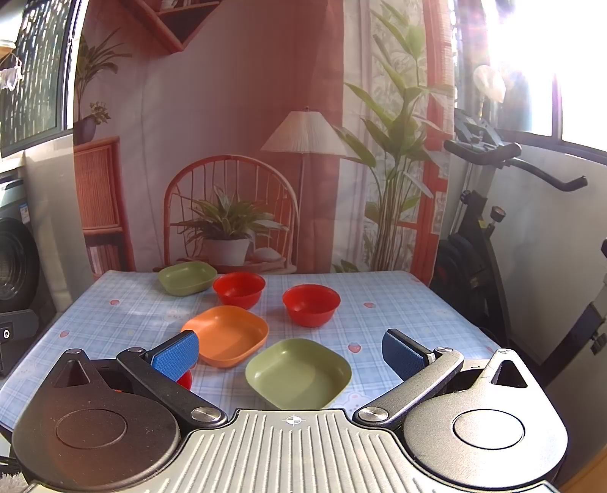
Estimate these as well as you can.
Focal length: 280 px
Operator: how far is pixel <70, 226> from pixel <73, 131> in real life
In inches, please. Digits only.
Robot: 27.4
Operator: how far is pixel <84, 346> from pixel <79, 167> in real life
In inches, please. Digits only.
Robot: 23.8
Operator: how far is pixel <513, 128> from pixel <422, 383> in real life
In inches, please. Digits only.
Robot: 57.9
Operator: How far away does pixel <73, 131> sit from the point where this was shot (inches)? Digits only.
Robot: 25.3
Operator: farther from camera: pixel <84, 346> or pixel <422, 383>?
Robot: pixel <84, 346>
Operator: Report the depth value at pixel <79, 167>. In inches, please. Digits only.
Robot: 27.4
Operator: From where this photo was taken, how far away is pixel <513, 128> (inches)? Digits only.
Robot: 35.5
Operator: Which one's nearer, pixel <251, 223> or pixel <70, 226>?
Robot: pixel <251, 223>
